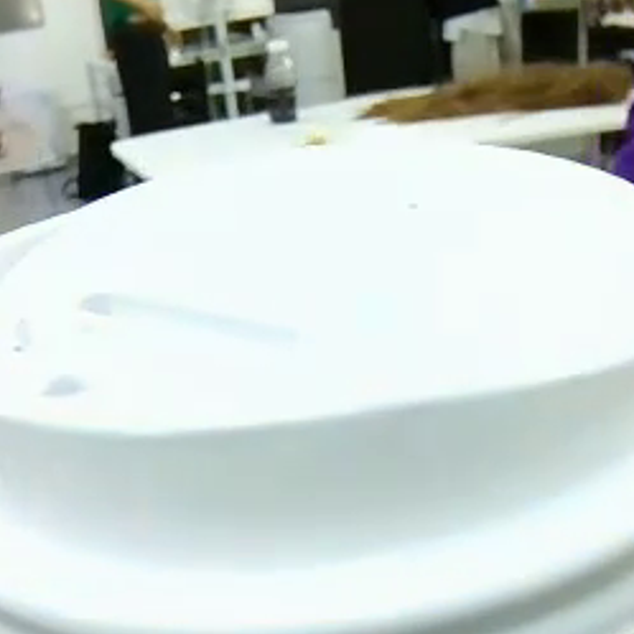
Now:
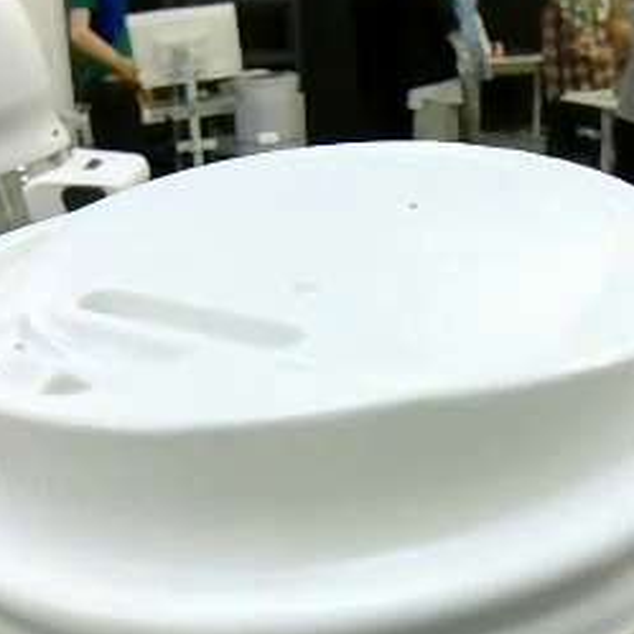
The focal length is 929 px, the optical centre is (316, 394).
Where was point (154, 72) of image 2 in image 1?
[181, 13]
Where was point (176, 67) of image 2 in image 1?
[205, 8]
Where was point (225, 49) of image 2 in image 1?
out of view
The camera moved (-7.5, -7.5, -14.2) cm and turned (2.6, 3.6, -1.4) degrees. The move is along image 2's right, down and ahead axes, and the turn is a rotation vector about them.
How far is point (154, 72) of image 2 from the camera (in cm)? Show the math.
In image 1: (181, 13)
Lens distortion: too large to triangulate
Estimated depth ≈ 482.0 cm
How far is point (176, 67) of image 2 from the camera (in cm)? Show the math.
In image 1: (205, 8)
Lens distortion: too large to triangulate
Estimated depth ≈ 486.7 cm
